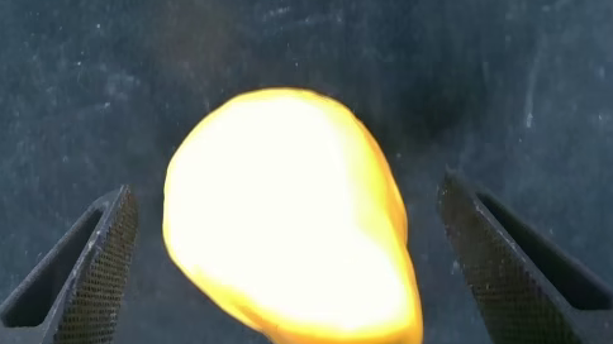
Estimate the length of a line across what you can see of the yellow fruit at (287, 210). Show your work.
Actual span: about 6.9 cm
Edge pixels: (189, 134), (420, 314)
Apparent span = sqrt((420 - 189)^2 + (314 - 134)^2) = 293 px
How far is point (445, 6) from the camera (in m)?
0.131
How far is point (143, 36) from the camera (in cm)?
12.8
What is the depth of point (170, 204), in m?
0.105
